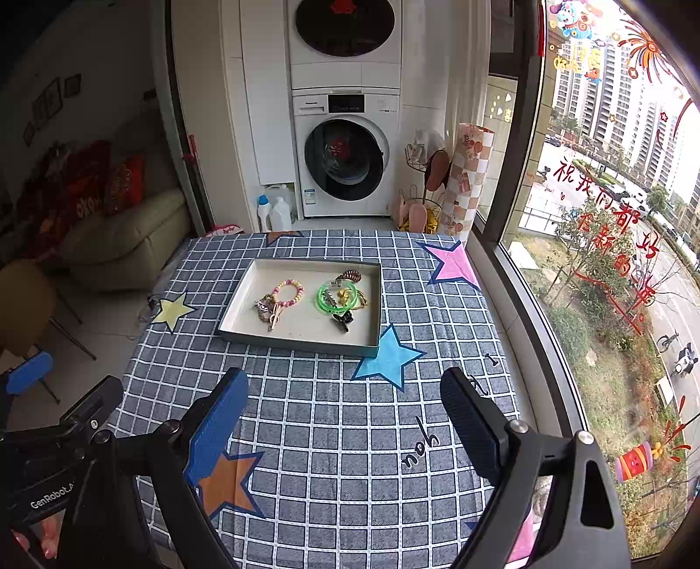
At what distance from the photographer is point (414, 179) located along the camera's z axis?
4.927 ft

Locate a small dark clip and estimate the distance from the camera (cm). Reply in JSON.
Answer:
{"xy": [341, 322], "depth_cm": 48.8}

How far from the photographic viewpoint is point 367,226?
1.692 metres

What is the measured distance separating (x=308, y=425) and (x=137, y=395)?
1.140 ft

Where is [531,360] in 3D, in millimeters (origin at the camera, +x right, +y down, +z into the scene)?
(804, 260, 918)

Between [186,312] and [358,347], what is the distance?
385mm

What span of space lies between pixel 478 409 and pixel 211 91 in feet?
4.646

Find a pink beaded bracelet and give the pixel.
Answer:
(288, 291)

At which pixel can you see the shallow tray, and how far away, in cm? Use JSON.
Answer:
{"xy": [306, 339], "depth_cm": 47.3}

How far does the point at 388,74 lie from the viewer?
1038mm

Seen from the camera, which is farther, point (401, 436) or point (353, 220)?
point (353, 220)

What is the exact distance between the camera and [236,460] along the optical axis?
0.328 meters

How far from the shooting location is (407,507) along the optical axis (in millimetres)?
282

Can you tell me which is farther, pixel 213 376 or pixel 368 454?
pixel 213 376

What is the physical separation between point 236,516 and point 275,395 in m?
0.211

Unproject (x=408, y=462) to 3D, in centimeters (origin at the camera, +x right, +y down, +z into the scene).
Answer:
(9.4, 23.5, 32.8)

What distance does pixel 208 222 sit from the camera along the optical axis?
1.375m

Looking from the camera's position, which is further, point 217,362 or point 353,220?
point 353,220

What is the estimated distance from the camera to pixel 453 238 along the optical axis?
68.7 centimetres

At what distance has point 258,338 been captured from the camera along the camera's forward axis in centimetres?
44.8

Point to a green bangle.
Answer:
[334,297]
